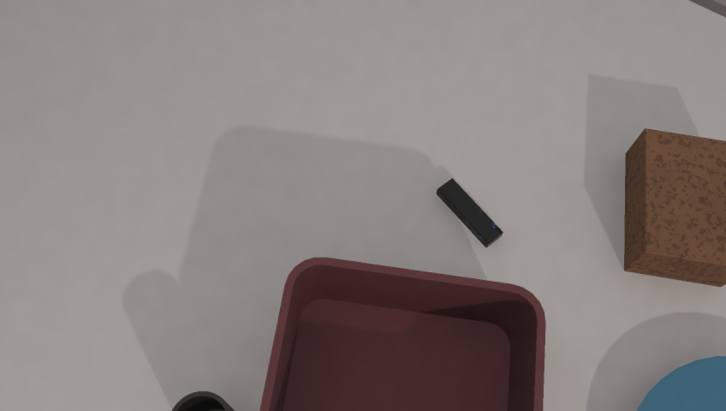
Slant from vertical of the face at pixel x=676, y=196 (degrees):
90
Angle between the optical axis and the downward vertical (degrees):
24
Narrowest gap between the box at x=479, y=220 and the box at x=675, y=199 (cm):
9.6
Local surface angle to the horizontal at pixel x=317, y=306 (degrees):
0
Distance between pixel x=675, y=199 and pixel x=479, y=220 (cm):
14.5
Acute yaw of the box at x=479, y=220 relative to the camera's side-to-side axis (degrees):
51
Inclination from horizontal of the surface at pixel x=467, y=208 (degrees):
0
